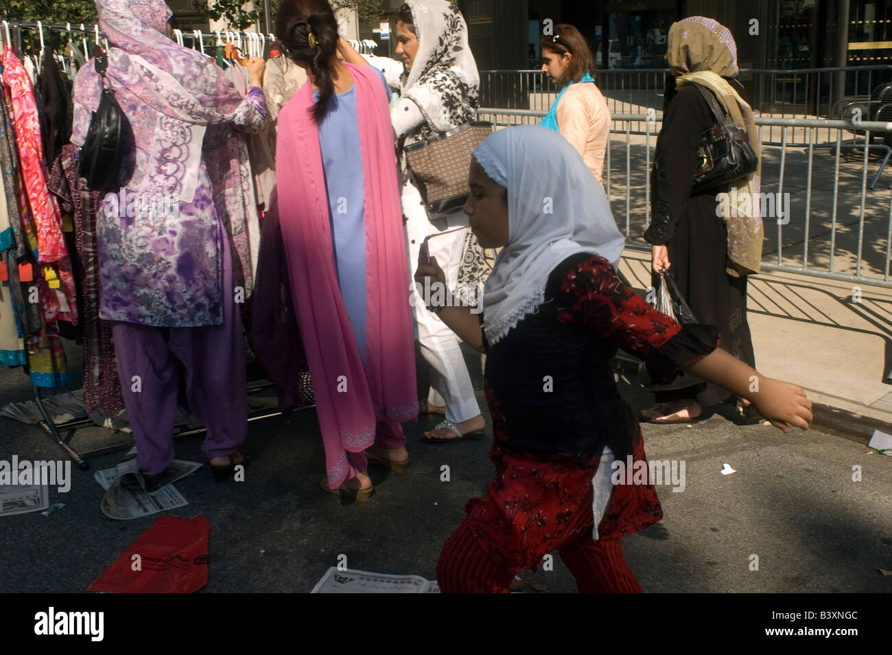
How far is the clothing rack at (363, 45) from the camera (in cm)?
628.9
